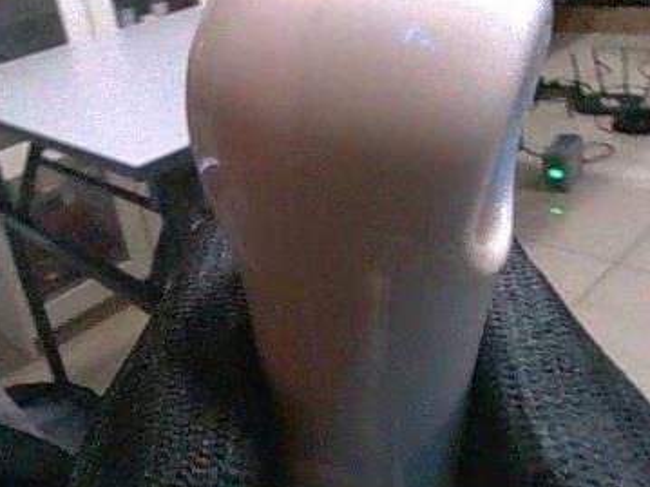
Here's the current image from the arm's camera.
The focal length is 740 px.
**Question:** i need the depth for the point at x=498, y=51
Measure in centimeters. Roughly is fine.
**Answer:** About 6 centimeters

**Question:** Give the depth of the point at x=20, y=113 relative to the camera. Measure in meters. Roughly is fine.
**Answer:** About 0.83 meters

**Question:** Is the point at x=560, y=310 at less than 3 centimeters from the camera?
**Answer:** No

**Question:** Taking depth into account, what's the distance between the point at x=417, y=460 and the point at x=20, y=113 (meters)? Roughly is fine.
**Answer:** About 0.86 meters

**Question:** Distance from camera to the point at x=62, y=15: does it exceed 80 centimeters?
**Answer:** Yes

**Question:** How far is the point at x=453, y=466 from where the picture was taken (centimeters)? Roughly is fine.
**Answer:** About 7 centimeters

